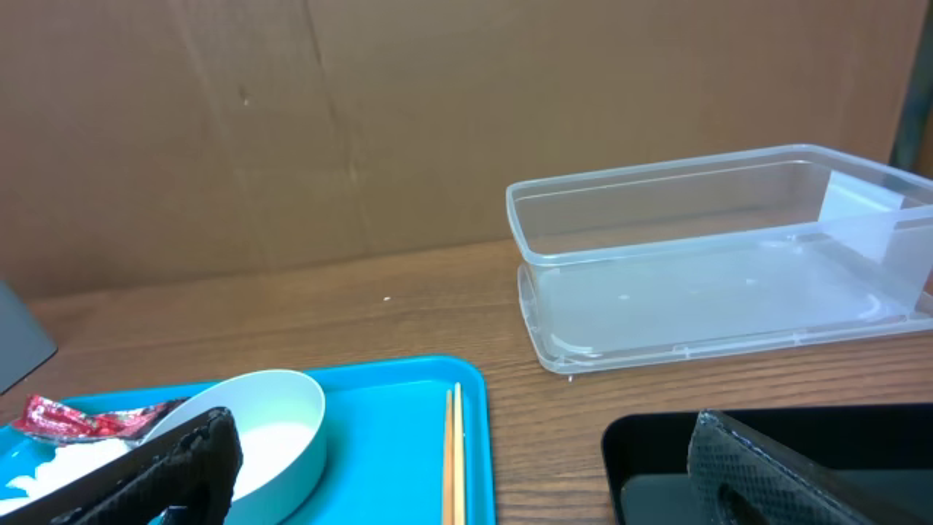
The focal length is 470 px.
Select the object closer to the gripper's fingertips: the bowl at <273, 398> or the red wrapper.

the bowl

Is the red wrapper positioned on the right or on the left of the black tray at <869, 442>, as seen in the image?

left

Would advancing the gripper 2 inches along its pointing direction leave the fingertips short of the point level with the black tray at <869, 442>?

yes

